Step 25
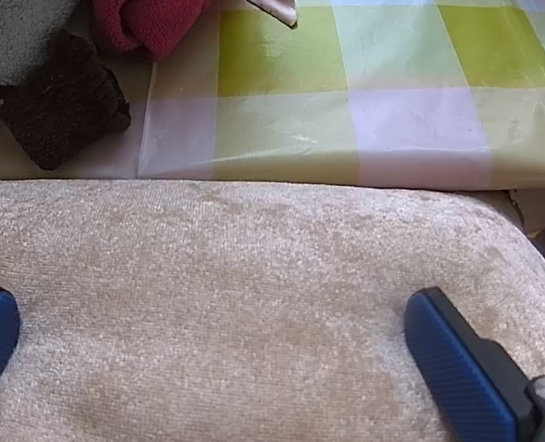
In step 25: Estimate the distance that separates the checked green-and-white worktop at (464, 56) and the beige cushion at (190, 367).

7.1 inches

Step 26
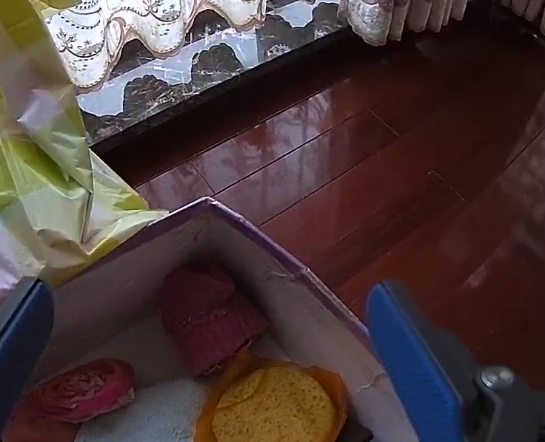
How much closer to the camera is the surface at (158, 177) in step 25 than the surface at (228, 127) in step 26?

36.7 inches

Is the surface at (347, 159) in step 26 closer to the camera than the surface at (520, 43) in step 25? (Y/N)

N

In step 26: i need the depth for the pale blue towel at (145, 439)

10.4 inches

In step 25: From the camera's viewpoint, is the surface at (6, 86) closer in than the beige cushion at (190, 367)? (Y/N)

N

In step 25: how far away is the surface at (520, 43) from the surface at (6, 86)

9.8 inches

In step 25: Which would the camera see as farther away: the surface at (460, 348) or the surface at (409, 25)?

the surface at (409, 25)

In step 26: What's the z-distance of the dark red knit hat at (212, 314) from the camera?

11.9 inches

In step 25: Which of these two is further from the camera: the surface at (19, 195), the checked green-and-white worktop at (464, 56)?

the checked green-and-white worktop at (464, 56)

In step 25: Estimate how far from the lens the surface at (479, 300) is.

4.7 inches

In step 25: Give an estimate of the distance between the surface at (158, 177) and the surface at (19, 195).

2.3 inches

